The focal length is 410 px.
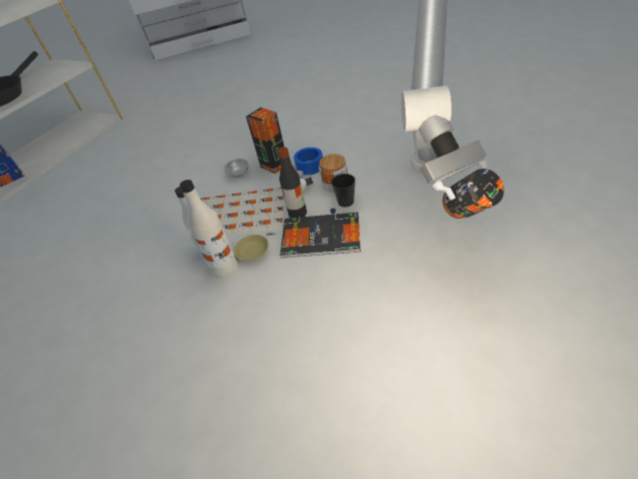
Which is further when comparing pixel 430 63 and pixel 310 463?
pixel 430 63

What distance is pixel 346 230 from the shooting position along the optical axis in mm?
1194

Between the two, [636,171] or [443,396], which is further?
[636,171]

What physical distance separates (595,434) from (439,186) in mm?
535

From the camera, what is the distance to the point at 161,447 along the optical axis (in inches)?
33.09

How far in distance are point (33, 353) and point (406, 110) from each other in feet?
3.562

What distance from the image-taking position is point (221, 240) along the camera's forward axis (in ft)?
3.511

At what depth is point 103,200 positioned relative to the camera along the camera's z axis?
1505 mm

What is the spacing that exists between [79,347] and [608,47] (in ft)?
7.418

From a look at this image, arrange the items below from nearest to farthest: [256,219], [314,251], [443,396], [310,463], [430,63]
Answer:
[310,463] < [443,396] < [430,63] < [314,251] < [256,219]

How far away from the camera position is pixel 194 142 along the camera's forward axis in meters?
1.709

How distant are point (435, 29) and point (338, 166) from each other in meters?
0.478

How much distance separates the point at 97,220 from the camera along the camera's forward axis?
4.672 ft

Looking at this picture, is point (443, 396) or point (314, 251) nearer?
point (443, 396)

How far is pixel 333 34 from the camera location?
235.4cm

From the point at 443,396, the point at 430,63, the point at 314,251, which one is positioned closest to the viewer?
the point at 443,396

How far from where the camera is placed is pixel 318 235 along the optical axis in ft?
3.923

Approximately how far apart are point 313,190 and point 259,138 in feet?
0.827

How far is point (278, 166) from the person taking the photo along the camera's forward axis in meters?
1.459

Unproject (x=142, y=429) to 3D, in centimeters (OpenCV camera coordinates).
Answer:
(-37.3, 40.0, 87.3)

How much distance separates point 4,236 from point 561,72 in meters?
2.190

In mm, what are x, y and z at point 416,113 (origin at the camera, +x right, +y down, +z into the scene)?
(202, -262, 861)

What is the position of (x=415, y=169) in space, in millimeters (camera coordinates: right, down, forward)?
(314, -229, 1351)
